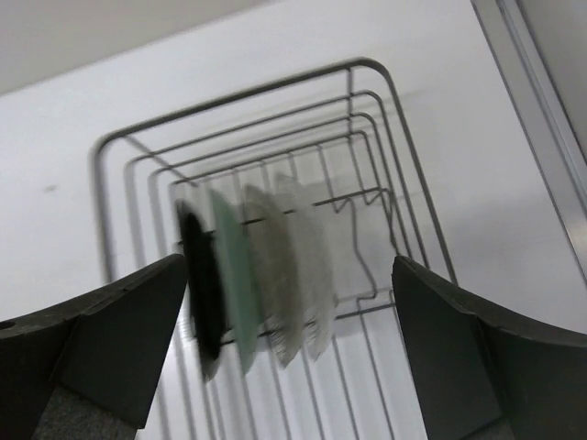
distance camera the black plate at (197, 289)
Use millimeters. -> ~238 millimeters
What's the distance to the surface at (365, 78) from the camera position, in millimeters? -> ~389 millimeters
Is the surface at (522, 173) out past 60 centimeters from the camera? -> No
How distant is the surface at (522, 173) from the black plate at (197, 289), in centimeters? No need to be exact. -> ~32 centimeters
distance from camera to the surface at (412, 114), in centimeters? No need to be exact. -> ~38 centimeters
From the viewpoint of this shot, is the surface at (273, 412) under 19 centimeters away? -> No
